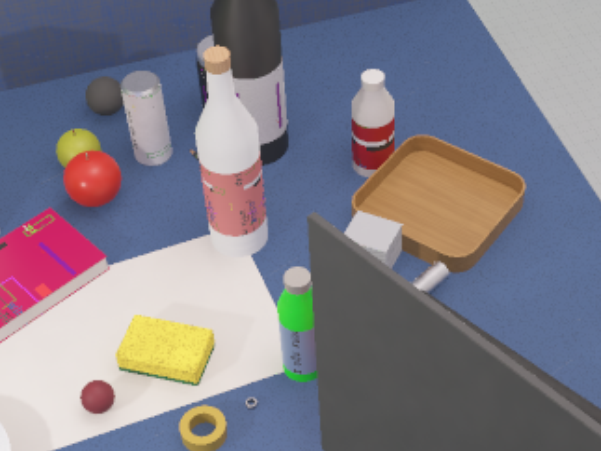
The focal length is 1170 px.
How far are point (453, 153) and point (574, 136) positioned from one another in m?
1.316

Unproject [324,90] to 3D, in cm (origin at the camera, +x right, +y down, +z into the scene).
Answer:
(3.6, -20.0, 175.4)

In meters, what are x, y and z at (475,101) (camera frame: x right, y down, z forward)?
(0.256, -0.181, 1.721)

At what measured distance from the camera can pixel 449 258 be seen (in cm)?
147.7

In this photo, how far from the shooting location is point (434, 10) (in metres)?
1.877

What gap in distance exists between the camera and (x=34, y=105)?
1.762 metres

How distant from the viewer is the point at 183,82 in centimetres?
178.2

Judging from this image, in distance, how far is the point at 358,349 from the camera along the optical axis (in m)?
0.990

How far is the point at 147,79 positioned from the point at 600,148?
5.072 ft

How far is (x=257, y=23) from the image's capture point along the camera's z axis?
58.30 inches

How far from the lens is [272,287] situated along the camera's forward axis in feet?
4.895

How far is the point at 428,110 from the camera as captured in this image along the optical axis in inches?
67.39
